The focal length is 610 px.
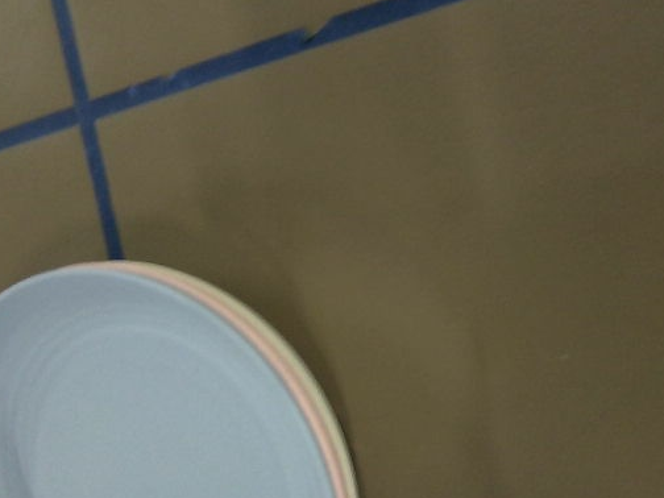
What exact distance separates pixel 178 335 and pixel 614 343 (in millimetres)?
194

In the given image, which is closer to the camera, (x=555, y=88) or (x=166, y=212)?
(x=555, y=88)

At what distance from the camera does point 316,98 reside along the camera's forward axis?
0.279 m

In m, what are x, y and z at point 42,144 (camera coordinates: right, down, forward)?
(-0.156, -0.057, 0.343)

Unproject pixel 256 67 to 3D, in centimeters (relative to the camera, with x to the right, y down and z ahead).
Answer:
(-3.5, -8.4, 29.0)

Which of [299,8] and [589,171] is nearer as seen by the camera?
[589,171]

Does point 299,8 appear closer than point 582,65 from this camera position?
No

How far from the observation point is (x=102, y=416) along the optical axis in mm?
310

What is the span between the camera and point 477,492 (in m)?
0.264

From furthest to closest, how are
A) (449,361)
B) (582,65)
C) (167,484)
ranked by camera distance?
(167,484), (449,361), (582,65)

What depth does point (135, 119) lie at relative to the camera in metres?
0.318

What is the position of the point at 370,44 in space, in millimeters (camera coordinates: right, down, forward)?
(17, -89, 269)

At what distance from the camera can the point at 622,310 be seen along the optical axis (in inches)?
9.39

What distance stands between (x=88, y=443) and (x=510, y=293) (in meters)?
0.223

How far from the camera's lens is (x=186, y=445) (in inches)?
11.65

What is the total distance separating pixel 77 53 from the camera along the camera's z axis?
1.083 ft

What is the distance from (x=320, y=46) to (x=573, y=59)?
10.9 cm

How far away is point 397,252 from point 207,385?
0.110 metres

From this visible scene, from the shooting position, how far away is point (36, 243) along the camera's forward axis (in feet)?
1.125

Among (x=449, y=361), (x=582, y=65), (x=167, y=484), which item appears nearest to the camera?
(x=582, y=65)

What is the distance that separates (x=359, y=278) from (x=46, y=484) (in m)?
0.202

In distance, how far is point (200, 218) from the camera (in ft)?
0.999

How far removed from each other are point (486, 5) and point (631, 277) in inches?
4.92
